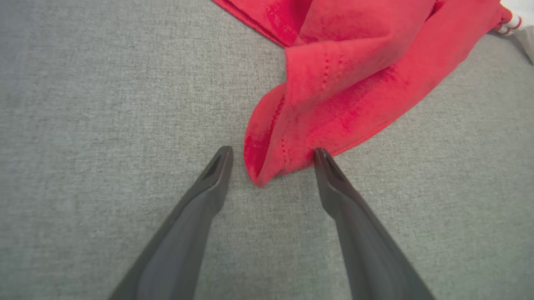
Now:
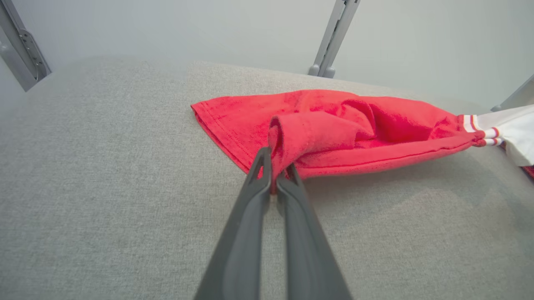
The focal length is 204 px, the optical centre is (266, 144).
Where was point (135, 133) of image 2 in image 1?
out of view
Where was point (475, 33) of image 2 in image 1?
out of view
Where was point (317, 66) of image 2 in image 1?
out of view
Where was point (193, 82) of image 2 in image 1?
out of view
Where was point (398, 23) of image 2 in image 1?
out of view
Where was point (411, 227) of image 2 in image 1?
[477, 106]
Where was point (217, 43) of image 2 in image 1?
out of view
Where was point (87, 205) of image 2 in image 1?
out of view
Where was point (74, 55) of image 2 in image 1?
out of view
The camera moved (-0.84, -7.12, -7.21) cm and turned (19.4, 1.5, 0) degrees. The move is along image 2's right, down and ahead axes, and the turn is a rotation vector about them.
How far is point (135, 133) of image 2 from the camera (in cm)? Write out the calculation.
Same point in image 1: out of view, so can't triangulate
Estimated depth ≈ 23.6 cm
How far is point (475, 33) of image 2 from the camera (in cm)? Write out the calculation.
Same point in image 1: out of view, so can't triangulate
Estimated depth ≈ 74.9 cm
